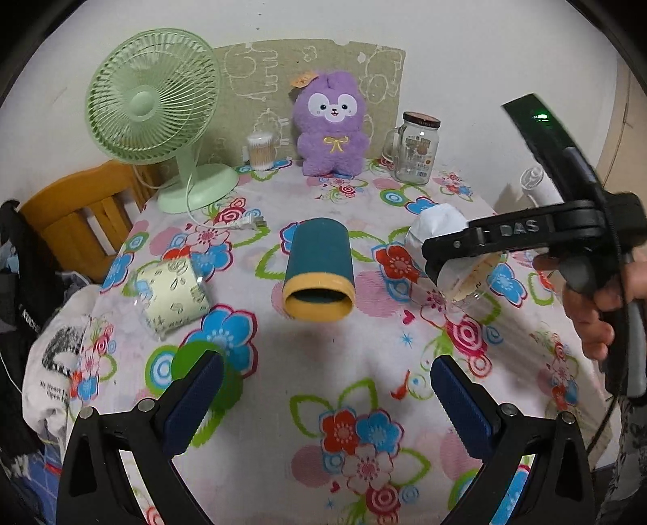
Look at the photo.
**Question:** How far does the green fan at 158,121 lie from the point of view of this shot, in cm? Answer in JSON.
**Answer:** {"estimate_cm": 22.4}

**Question:** what is distance of the purple plush at 330,125 to the camera
(in cm) Answer in JSON.
**Answer:** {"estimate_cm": 38.6}

**Question:** From the camera, how far is the cotton-swab tub at 261,152, in cm? Answer in JSON.
**Answer:** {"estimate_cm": 44.8}

**Question:** Where along the depth axis is the small green cup at 229,387, counting from the camera, in cm? Answer in JSON.
**Answer:** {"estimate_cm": 17.8}

**Question:** Estimate how far the cotton-swab tub at 261,152 lies from the purple plush at 330,125 in the physical scene. (in cm) Answer in JSON.
**Answer:** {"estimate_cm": 15.3}

**Question:** What's the distance to the pale green patterned cup at 174,297 from the camera position, in cm? Answer in JSON.
**Answer:** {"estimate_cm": 19.8}

**Question:** What's the distance between the pale green patterned cup at 174,297 and the spot at 288,464, in cm? Answer in JSON.
**Answer:** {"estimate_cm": 17.6}

